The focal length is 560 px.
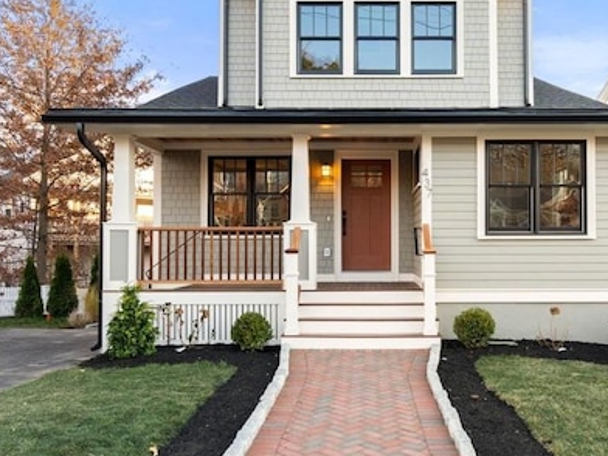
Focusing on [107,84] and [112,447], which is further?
[107,84]

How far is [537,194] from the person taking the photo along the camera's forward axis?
889 centimetres

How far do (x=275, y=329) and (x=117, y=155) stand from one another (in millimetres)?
3723

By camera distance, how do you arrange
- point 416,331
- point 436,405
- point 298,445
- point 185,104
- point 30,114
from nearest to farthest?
point 298,445
point 436,405
point 416,331
point 185,104
point 30,114

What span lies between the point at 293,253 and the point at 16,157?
1111cm

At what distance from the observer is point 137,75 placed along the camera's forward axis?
17496mm

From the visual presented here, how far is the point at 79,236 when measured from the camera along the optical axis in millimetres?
17814

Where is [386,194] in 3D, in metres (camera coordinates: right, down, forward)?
(1.66, -0.66, 10.89)

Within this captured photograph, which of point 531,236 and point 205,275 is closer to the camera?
point 531,236

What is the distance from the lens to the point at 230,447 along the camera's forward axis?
4.47 meters

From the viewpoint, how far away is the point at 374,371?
6.87 metres

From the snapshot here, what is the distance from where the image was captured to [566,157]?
887cm

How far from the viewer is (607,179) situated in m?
8.68

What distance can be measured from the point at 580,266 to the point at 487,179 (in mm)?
2114

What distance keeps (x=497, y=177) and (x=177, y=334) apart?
5787mm

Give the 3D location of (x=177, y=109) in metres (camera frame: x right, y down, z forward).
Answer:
(-1.94, -1.87, 9.07)

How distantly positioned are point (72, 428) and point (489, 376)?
14.5 feet

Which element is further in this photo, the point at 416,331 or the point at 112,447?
the point at 416,331

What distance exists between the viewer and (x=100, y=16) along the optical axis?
1752 cm

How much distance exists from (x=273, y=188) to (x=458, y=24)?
4650 millimetres

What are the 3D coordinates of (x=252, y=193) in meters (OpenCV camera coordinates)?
(-0.98, -0.69, 11.14)

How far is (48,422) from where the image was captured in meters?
5.34

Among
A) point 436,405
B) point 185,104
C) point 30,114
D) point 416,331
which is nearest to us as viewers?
point 436,405
